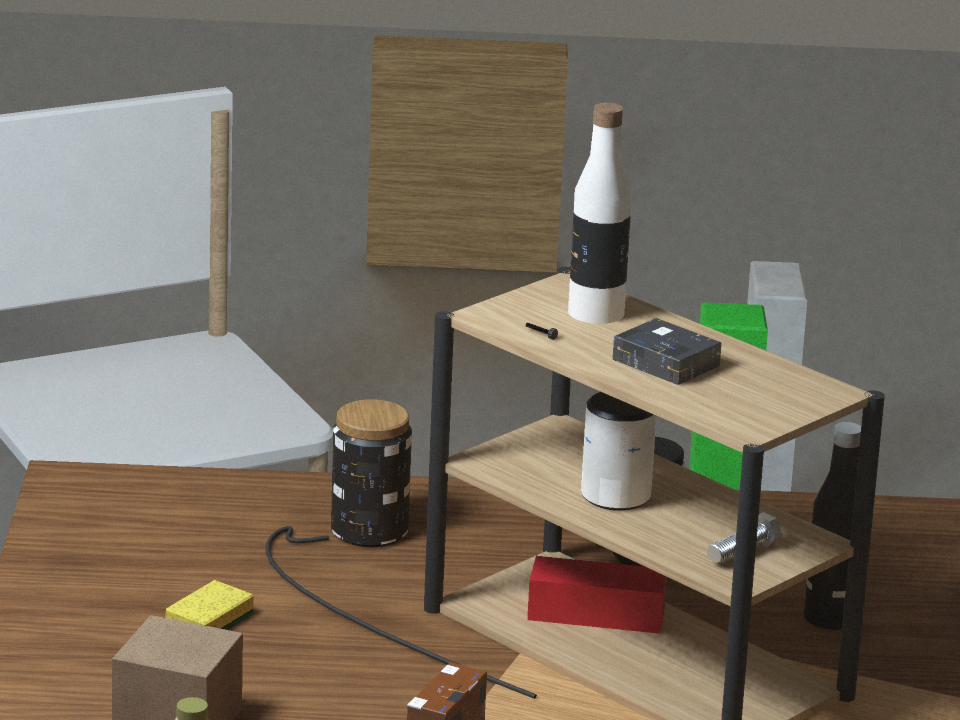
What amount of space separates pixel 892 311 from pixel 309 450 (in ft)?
6.54

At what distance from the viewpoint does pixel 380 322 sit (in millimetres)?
6377

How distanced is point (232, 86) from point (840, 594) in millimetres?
4045

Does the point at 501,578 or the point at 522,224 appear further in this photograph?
the point at 522,224

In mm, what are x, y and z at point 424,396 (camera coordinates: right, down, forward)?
(-100, 65, 6082)

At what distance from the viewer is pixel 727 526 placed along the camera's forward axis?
3.54m

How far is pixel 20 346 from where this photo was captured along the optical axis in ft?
20.37

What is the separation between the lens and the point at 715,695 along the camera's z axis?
3.56 meters

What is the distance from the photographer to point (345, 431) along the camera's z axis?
3.81m

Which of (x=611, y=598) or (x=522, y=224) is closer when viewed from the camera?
(x=611, y=598)

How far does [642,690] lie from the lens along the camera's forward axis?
3.56 meters

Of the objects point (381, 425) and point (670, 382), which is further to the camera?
point (381, 425)

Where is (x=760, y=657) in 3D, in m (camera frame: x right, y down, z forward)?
(0.301, 0.319, 3.634)

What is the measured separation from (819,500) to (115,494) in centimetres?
83.9

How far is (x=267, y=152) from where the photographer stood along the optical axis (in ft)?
23.53

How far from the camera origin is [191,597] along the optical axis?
367.7 cm

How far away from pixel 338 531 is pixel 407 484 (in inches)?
3.78
